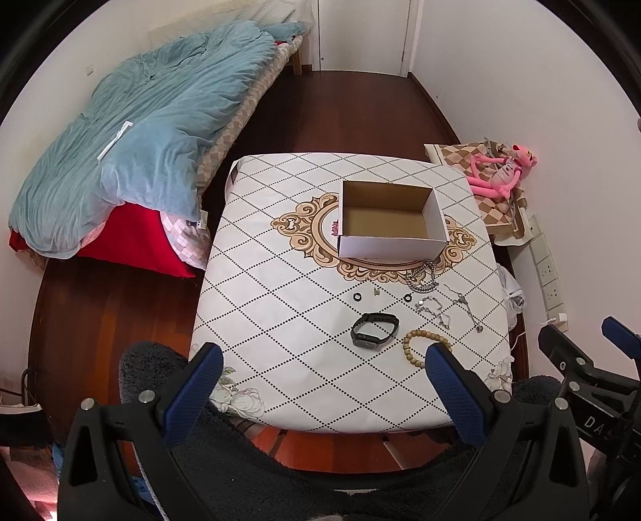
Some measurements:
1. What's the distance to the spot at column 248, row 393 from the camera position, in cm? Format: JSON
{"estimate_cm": 33.5}
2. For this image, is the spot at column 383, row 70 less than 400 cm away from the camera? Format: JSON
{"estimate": true}
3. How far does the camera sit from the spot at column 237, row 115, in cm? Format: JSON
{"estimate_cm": 67.5}
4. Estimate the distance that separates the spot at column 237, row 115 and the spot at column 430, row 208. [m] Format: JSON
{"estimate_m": 0.691}
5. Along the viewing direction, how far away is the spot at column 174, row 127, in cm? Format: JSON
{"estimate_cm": 41.5}
